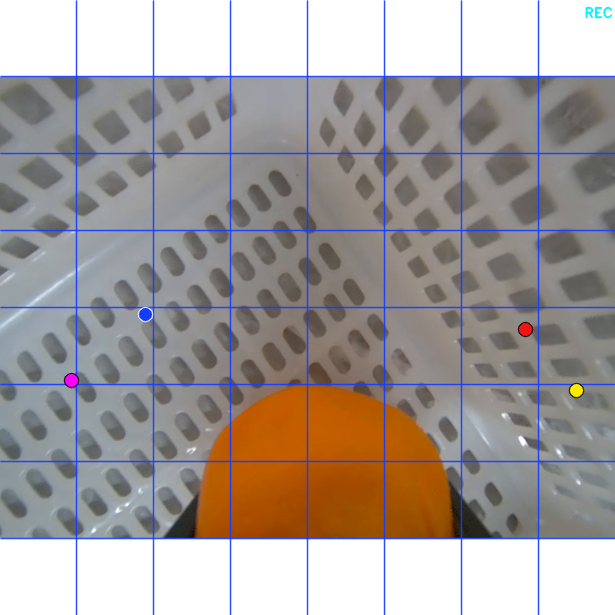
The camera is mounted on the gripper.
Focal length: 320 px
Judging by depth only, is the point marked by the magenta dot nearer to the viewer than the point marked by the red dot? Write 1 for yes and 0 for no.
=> 0
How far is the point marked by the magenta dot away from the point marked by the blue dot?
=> 3.1 centimeters.
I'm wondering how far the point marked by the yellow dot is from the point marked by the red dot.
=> 2.1 centimeters.
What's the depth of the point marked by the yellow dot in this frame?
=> 8.6 centimeters.
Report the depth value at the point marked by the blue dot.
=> 11.5 centimeters.
